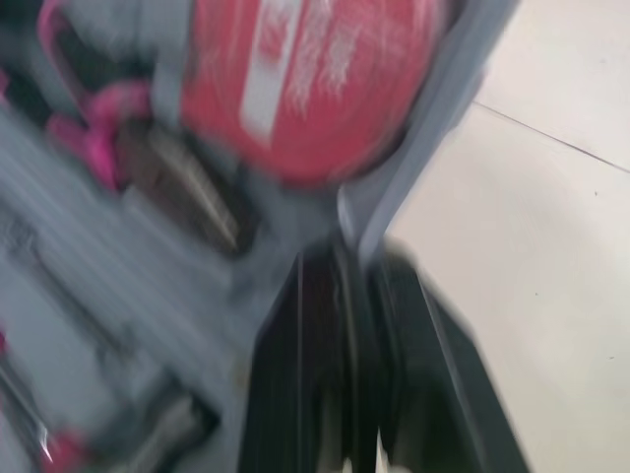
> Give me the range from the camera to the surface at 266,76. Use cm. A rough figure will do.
around 7 centimeters
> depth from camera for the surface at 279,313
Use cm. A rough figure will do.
around 6 centimeters
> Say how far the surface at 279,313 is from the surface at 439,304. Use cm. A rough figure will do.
around 3 centimeters
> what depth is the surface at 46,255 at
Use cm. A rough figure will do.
around 14 centimeters
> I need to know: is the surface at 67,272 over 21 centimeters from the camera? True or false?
false
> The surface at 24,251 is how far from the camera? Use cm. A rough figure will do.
around 14 centimeters
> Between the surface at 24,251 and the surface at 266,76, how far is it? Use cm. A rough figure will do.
around 12 centimeters
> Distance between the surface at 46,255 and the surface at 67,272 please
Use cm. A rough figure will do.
around 1 centimeter
